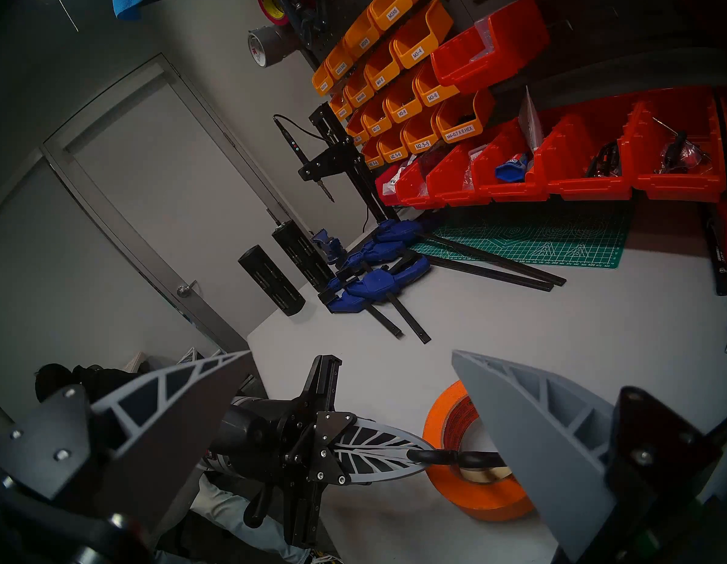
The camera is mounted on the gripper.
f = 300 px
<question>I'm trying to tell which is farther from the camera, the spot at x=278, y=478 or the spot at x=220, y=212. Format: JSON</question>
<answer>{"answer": "spot at x=220, y=212"}</answer>
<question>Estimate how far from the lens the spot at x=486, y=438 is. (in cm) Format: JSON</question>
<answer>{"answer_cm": 27.5}</answer>
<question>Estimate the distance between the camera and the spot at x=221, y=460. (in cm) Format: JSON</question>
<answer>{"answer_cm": 23.7}</answer>
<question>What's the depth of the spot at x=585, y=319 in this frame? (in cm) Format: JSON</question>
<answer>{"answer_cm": 30.9}</answer>
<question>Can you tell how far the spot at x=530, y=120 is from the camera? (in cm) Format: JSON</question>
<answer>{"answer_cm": 35.2}</answer>
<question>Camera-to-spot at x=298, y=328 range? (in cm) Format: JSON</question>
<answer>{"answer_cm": 70.1}</answer>
